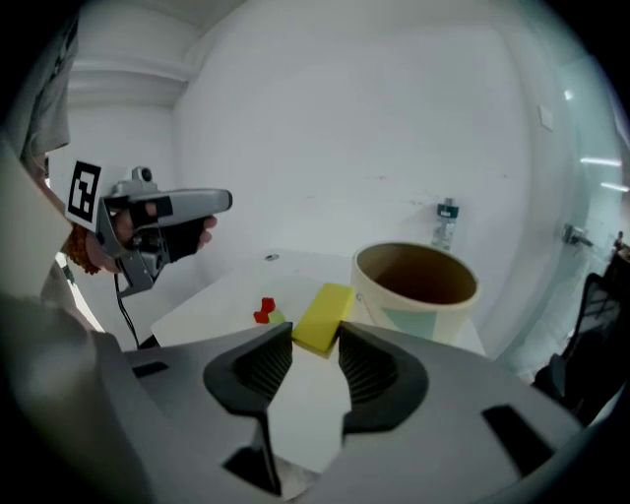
Question: In this picture, how far from the camera is the yellow block at (325, 317)? (Unit: inches) Roughly is fine. Digits only.
Answer: 4

Question: Which is the closer of the two, the spot at (264, 266) or the spot at (264, 252)?
Answer: spot at (264, 266)

Question: how about the spot at (255, 278), is it farther than 9 inches from the camera
Return a boolean.
Answer: True

Question: how far apart the spot at (264, 252) and the yellow block at (325, 317)
(Unit: inches) Roughly is fine. Digits only.
Answer: 27

Question: Could you figure out which of the spot at (194, 155) and the spot at (400, 137) is farther away?
Answer: spot at (194, 155)

Question: Depth estimate for the spot at (185, 186), please. (Unit: inches) Roughly is fine. Digits only.
Answer: 37

Question: Range to the spot at (312, 157)? (Unit: inches) Roughly is fine. Digits only.
Answer: 20

